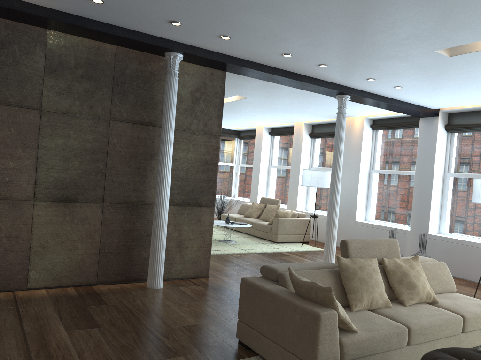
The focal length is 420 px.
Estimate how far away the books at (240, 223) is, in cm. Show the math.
Edges: (230, 222), (249, 224)
Actual size: about 42.4 cm
Apparent size = sqrt((249 - 230)^2 + (224 - 222)^2) = 19 px
Depth = focal length * actual size / apparent size = 420 * 42.4 / 19 = 937.3 cm
